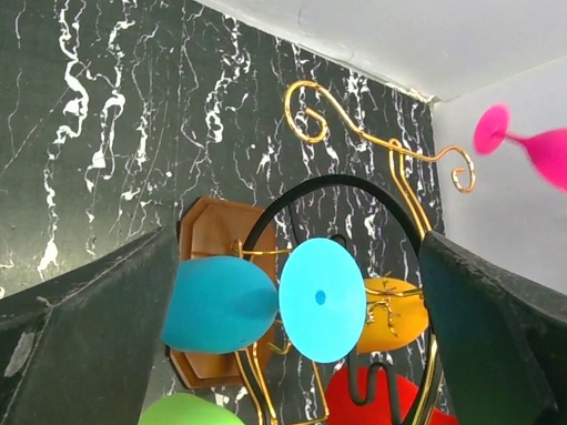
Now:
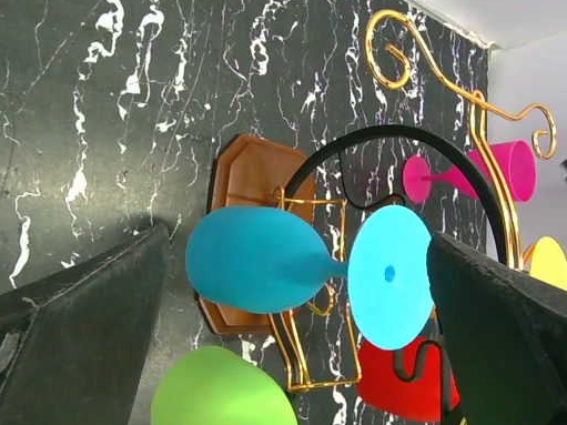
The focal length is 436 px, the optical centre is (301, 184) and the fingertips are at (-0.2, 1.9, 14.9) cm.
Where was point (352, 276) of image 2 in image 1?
[284, 300]
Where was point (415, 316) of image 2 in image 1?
[346, 333]
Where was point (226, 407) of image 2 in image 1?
out of view
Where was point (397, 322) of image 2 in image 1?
[330, 339]
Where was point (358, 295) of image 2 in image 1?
[292, 317]
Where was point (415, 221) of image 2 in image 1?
[340, 250]
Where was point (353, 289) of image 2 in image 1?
[285, 311]
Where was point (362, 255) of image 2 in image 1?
[292, 282]
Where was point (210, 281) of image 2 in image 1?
[176, 330]
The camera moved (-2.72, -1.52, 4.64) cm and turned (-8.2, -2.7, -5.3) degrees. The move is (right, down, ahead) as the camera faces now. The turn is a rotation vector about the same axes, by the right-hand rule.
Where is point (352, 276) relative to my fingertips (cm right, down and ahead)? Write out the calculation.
Same point in image 1: (284, 300)
Lens distortion: small
Corrected for the turn = (284, 300) rotated by (8.2, 2.7, 5.3) degrees = (297, 234)
Disparity in x = 297 - 352 = -55 px
Pixels from centre = 297 - 301 = -4 px
Depth = (focal length · move right - pixels from centre · move ahead) / disparity = (436 · (-2.72) - (-4) · 4.64) / (-55) = (-1185.92 - (-18.56)) / (-55) = -1167.36 / (-55) = 21.2 cm
Right of the camera = (x - centre x) · depth / focal length = (352 - 301) · 21.2 / 436 = 2.5 cm
Down from the camera = (y - centre y) · depth / focal length = (276 - 184) · 21.2 / 436 = 4.5 cm
Offset = (right, down, depth) - fingertips = (2.5, 4.5, 21.2) - (-0.2, 1.9, 14.9) = (2.7, 2.6, 6.3) cm
Between the fingers? no
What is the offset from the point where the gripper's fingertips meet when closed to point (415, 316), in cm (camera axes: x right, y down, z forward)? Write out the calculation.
Same point in image 1: (346, 333)
Lens distortion: small
Corrected for the turn = (346, 333) rotated by (8.2, 2.7, 5.3) degrees = (354, 271)
Disparity in x = 354 - 415 = -61 px
Pixels from centre = 354 - 301 = 53 px
Depth = (focal length · move right - pixels from centre · move ahead) / disparity = (436 · (-2.72) - 53 · 4.64) / (-61) = (-1185.92 - 245.92) / (-61) = -1431.84 / (-61) = 23.5 cm
Right of the camera = (x - centre x) · depth / focal length = (415 - 301) · 23.5 / 436 = 6.1 cm
Down from the camera = (y - centre y) · depth / focal length = (316 - 184) · 23.5 / 436 = 7.1 cm
Offset = (right, down, depth) - fingertips = (6.1, 7.1, 23.5) - (-0.2, 1.9, 14.9) = (6.3, 5.2, 8.6) cm
Between the fingers? no
